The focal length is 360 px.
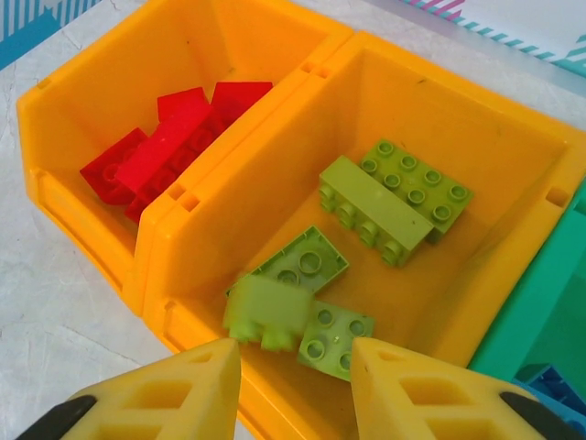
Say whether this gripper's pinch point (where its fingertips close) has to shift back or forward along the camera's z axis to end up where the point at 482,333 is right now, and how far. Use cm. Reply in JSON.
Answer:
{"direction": "forward", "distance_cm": 2.4}

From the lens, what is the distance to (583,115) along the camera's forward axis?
236 millimetres

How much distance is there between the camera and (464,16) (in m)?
0.298

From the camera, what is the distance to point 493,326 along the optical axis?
12.0cm

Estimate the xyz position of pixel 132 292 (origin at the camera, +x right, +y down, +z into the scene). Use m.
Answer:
(-0.077, 0.035, 0.177)

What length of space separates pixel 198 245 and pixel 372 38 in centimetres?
13.1

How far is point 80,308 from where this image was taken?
22.1 centimetres

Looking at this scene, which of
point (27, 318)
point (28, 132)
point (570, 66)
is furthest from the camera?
point (570, 66)

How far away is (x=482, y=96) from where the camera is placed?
157mm

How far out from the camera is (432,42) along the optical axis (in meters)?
0.279

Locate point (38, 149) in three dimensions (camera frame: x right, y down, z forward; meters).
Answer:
(-0.144, -0.041, 0.205)

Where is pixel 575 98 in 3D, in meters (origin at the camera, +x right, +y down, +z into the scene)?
(0.195, -0.083, 0.242)

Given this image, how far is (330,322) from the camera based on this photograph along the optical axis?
0.578 feet

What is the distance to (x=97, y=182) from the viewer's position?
22.9 centimetres

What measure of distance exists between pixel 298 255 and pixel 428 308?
2.96 inches

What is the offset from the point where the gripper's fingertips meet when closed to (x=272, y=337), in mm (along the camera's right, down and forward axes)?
(-9, 17, 68)

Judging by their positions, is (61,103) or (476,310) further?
(61,103)

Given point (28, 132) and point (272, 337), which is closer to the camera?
point (272, 337)

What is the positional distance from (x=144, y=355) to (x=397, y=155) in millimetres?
187

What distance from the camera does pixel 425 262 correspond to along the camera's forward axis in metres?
0.204

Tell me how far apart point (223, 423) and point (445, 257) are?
16.6 centimetres

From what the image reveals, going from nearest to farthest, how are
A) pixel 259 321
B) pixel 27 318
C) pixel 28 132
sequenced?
pixel 259 321 < pixel 28 132 < pixel 27 318

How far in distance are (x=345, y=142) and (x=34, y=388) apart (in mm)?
232

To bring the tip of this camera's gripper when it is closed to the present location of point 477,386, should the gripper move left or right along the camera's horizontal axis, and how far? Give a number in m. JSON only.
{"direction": "right", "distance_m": 0.033}

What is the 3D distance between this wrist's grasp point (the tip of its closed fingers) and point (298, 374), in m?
0.105

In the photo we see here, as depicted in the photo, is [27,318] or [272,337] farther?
[27,318]

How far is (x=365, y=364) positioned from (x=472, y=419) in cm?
2.3
